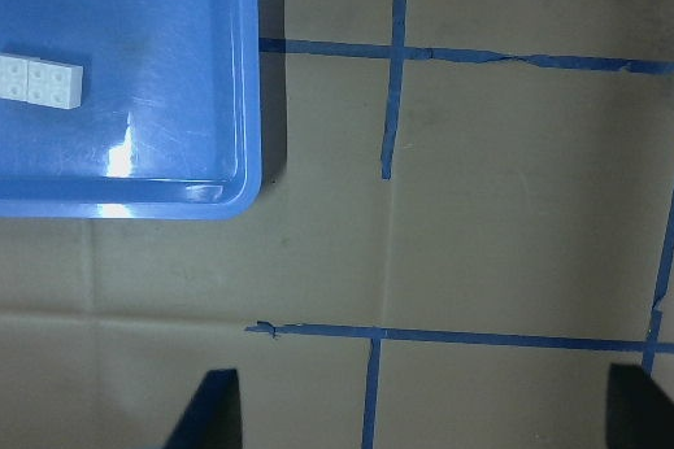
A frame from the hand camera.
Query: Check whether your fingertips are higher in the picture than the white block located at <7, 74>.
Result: no
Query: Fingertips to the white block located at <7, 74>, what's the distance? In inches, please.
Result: 16.9 in
